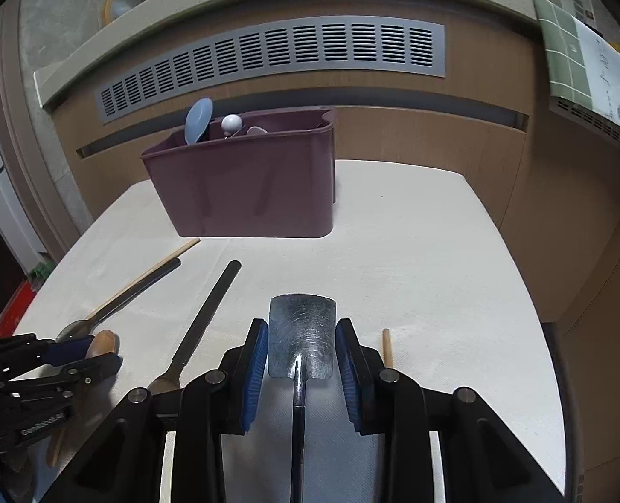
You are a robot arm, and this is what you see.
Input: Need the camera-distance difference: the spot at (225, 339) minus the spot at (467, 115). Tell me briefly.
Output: I'd say -11.9 cm.
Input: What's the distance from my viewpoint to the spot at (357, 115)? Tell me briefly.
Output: Close to 32.0 cm.
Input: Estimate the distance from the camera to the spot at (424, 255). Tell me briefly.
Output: It's roughly 21.7 cm from the lens.
